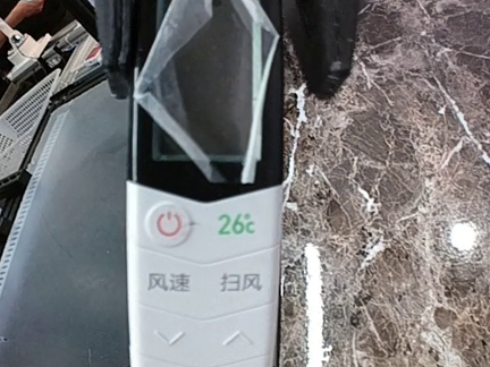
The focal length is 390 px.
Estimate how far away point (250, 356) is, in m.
0.069
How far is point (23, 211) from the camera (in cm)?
64.9
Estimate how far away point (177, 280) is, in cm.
6.8
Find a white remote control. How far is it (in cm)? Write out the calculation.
Location: (202, 259)
Edges: (129, 320), (277, 320)
Size in pixels = 277 - 129 = 148 px
Actual size ≈ 2.8 cm
Depth = focal length × actual size / size in pixels = 390 × 2.8 / 148 = 7.4 cm
